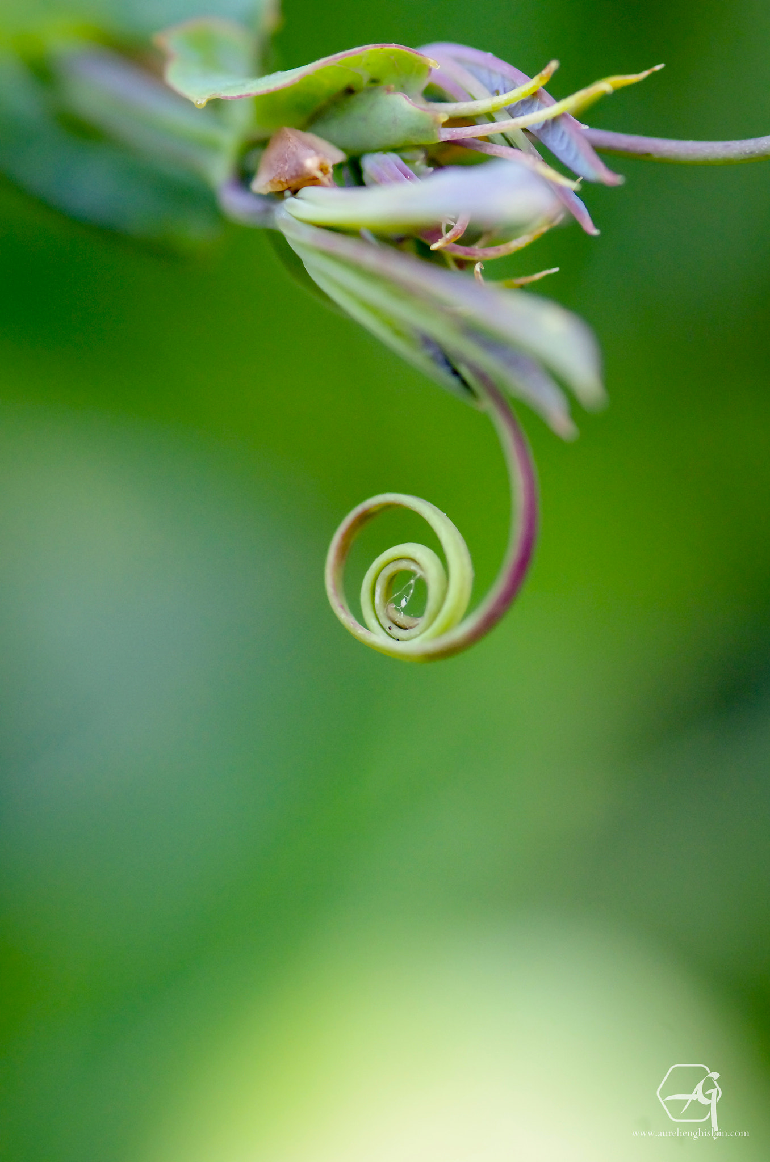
estimated depth of the brown withered bract ... 9cm
